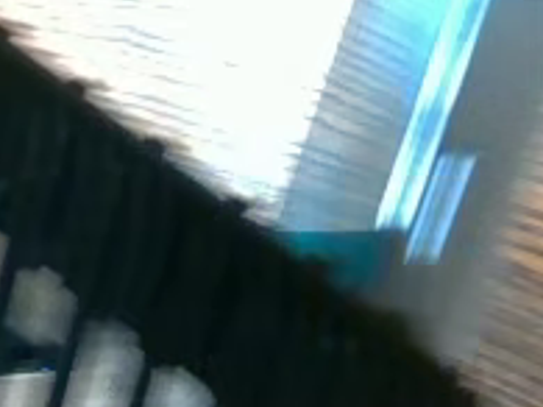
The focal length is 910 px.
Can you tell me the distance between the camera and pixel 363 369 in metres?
0.056

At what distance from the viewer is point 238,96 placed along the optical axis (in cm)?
20.9

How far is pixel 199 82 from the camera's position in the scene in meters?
0.216

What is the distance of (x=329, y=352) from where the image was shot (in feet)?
0.182

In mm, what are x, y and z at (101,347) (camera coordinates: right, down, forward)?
(-10, 8, 52)

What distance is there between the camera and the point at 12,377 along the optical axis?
0.052 metres

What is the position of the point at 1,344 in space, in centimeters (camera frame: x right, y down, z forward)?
(-1.6, 0.8, 5.1)

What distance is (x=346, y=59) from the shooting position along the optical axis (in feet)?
0.633

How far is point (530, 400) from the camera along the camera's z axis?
0.539 ft

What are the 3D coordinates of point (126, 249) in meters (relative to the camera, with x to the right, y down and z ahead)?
(-0.008, 0.003, 0.051)

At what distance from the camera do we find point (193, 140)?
0.215 m

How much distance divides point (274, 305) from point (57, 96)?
0.018 meters

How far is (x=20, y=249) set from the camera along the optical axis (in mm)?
49
